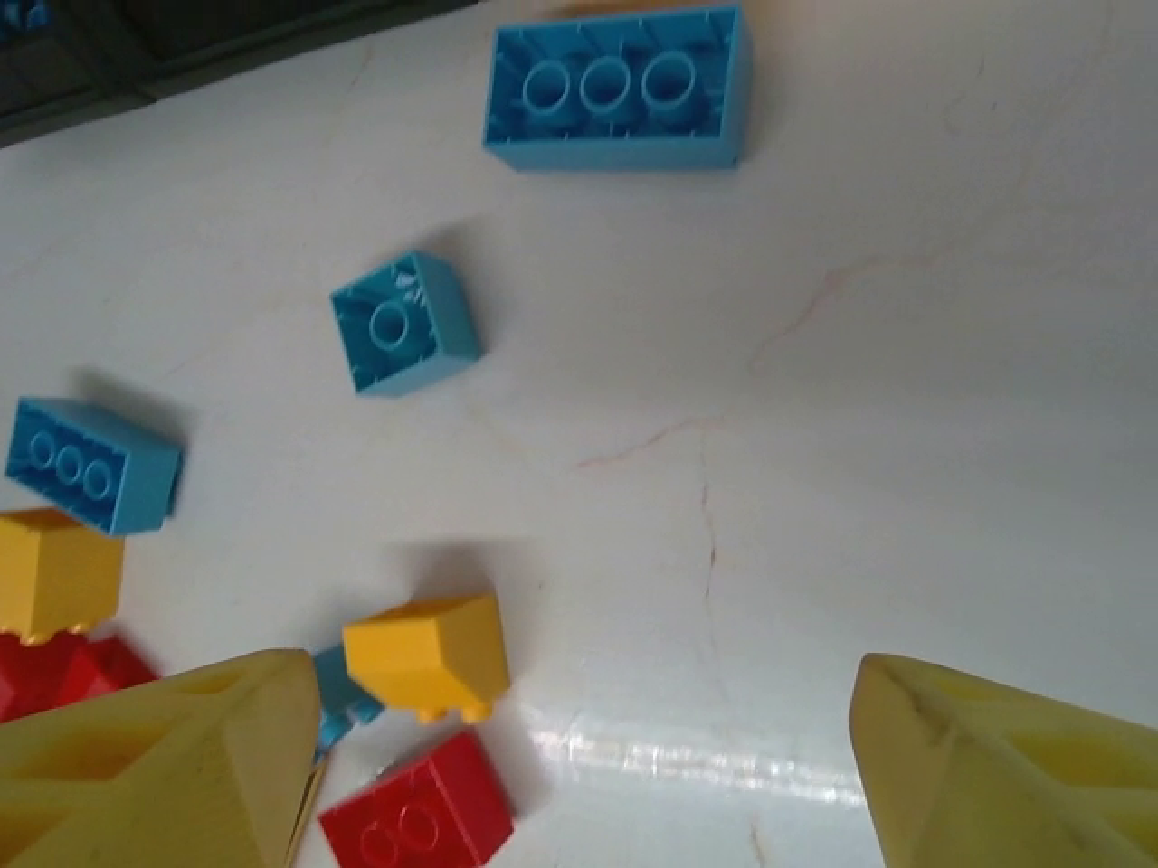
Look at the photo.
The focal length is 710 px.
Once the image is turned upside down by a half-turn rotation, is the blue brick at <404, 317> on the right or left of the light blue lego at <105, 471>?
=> Left.
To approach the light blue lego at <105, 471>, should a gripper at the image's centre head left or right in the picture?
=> Left.
